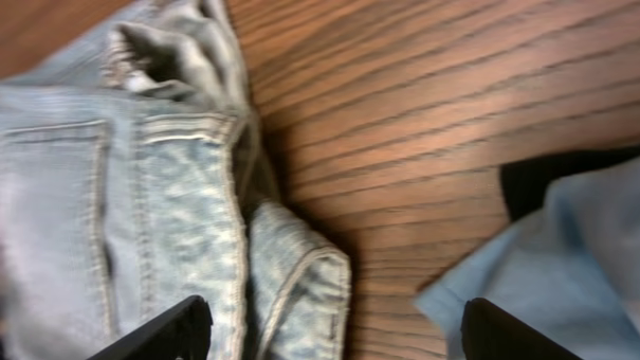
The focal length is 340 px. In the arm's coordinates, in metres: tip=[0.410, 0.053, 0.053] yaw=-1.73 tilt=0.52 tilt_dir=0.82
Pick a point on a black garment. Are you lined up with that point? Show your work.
Black garment: pixel (527, 175)
Spot straight below the gripper: (398, 248)
Error right in the picture ≈ 0.048 m
Error up in the picture ≈ 0.035 m
Picture right, in the arm's axes = (cos(yaw), sin(yaw)) = (cos(-1.73), sin(-1.73)) = (-0.159, -0.987)
Picture up, in the arm's axes = (-sin(yaw), cos(yaw)) = (0.987, -0.159)
Move = error right × picture right + error up × picture up = 0.048 × (-0.159, -0.987) + 0.035 × (0.987, -0.159) = (0.027, -0.053) m
Target = tip + move = (0.410, 0.053) + (0.027, -0.053) = (0.437, 0.000) m
Length of the move = √(0.027² + (-0.053)²) = 0.059 m
Lined up (within 0.02 m)? 0.059 ≥ 0.02, so no
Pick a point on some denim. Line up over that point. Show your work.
Denim: pixel (188, 197)
Spot straight below the gripper: (398, 248)
Error right in the picture ≈ -0.089 m
Error up in the picture ≈ 0.022 m
Picture right, in the arm's axes = (cos(yaw), sin(yaw)) = (cos(-1.73), sin(-1.73)) = (-0.159, -0.987)
Picture up, in the arm's axes = (-sin(yaw), cos(yaw)) = (0.987, -0.159)
Move = error right × picture right + error up × picture up = -0.089 × (-0.159, -0.987) + 0.022 × (0.987, -0.159) = (0.036, 0.084) m
Target = tip + move = (0.410, 0.053) + (0.036, 0.084) = (0.446, 0.137) m
Length of the move = √(0.036² + 0.084²) = 0.091 m
Lined up already (within 0.02 m)? 0.091 ≥ 0.02, so no
